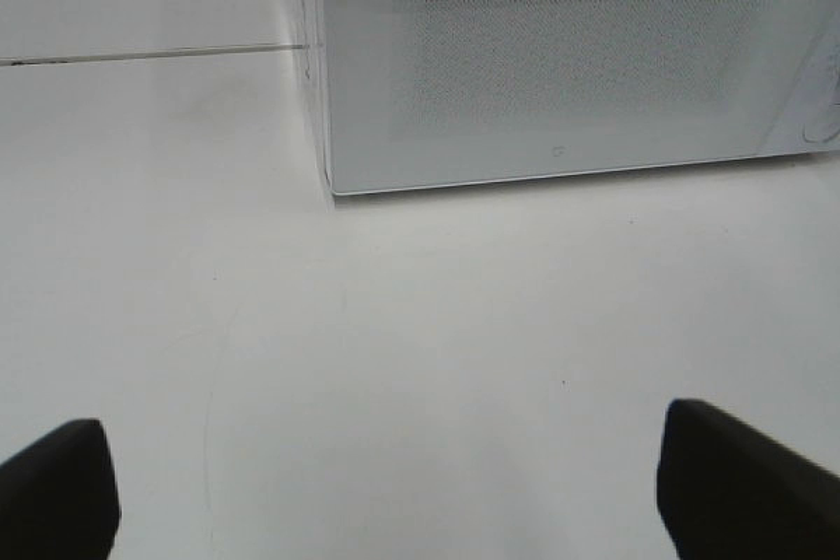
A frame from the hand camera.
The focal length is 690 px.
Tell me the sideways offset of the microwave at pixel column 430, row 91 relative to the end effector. 33 millimeters right
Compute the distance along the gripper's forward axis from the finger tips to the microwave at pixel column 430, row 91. 385 millimeters
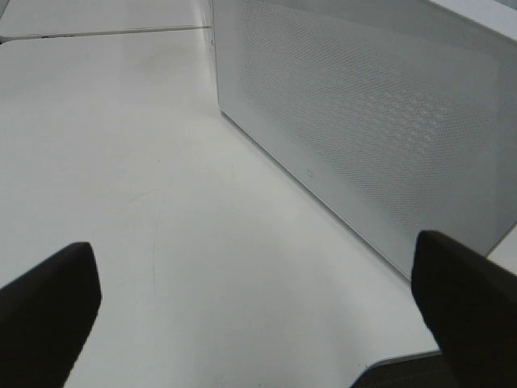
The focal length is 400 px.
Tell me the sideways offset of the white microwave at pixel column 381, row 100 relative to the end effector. 92 millimeters right
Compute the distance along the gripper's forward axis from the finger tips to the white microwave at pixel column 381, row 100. 185 millimeters
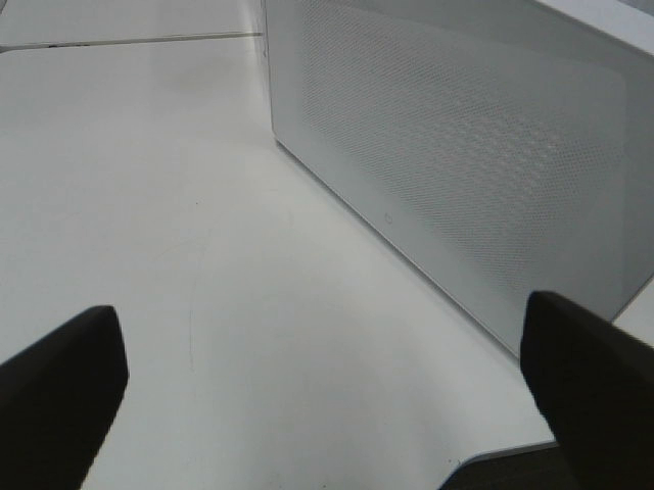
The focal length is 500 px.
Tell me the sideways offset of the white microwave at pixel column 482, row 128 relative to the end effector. 92 millimeters right
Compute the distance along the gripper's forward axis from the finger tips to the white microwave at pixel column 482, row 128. 183 millimeters
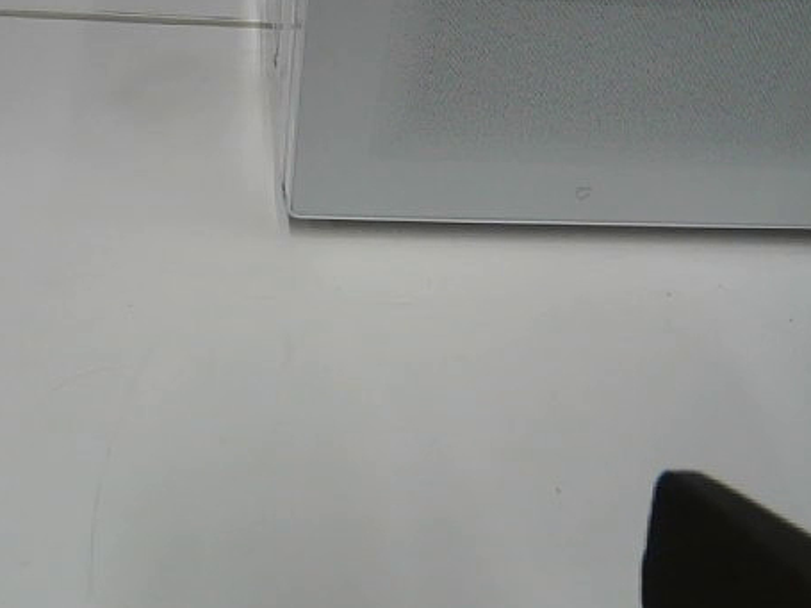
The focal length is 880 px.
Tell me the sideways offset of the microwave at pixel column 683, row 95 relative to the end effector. 210 millimeters right
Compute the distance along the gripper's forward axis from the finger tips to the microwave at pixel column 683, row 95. 388 millimeters
